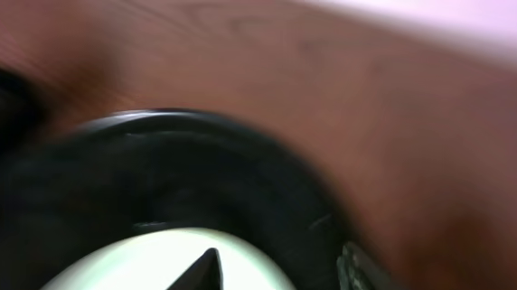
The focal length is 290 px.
**Question:** Which direction and how far sideways to align the fingertips with the tray at column 168, row 172? Say it as you would aloud.
**Answer:** four inches left

**Question:** How much approach distance remains between the fingertips and the tray at column 168, row 172? Say it as you would aloud.
**Answer:** seven inches

